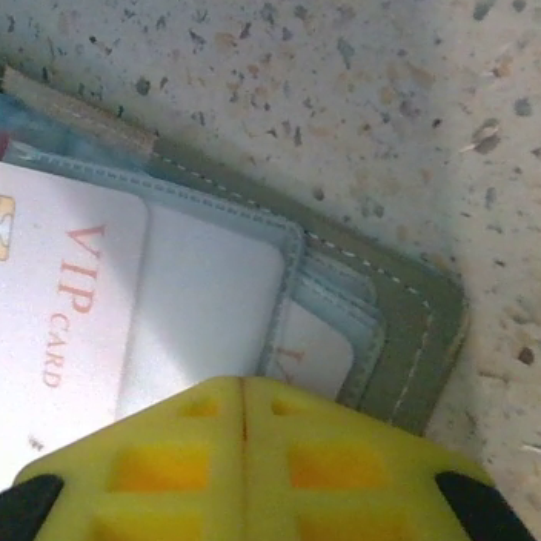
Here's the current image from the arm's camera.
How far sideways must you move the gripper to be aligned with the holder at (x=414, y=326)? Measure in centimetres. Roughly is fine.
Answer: Best guess: 2 cm right.
